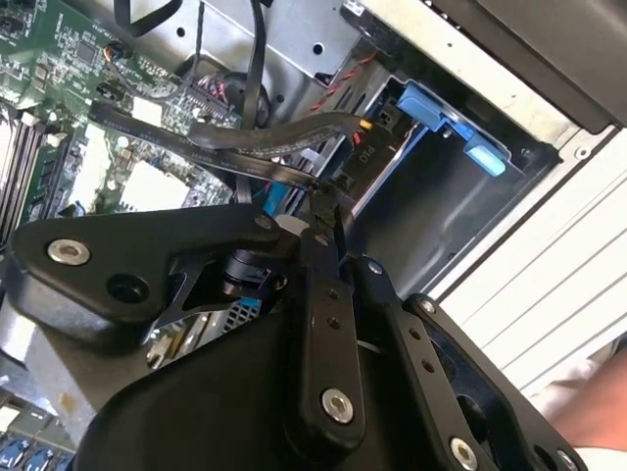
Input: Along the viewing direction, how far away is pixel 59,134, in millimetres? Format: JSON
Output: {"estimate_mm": 288}
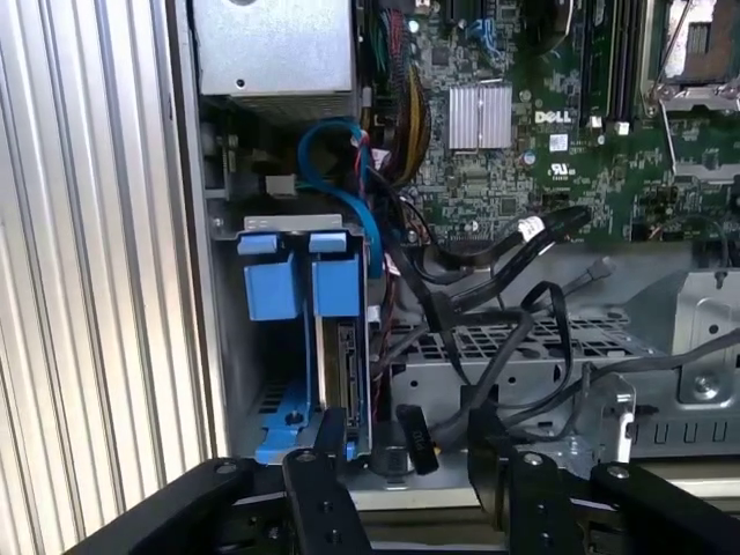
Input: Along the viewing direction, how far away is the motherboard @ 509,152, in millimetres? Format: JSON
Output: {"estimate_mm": 330}
